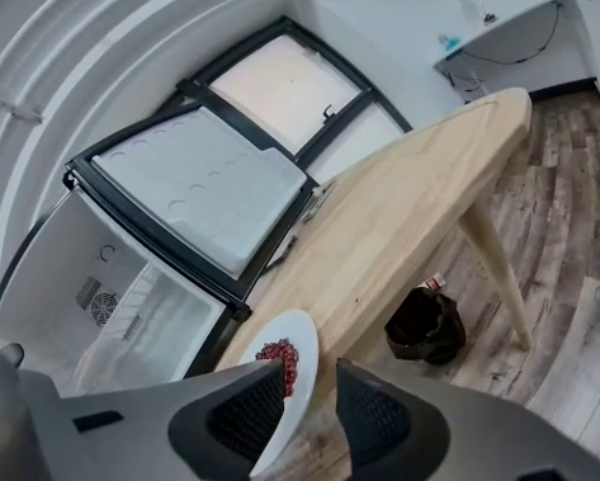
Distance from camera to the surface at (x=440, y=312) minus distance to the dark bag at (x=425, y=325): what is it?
-14.1cm.

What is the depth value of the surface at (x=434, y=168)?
16.7cm.

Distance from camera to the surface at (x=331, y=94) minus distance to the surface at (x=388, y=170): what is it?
89.8cm.

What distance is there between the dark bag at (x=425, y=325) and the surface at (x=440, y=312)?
19.0cm.

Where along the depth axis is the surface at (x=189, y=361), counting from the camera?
28.9cm.

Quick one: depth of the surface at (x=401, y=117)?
122.0cm.

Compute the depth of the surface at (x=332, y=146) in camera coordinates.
119.6cm.

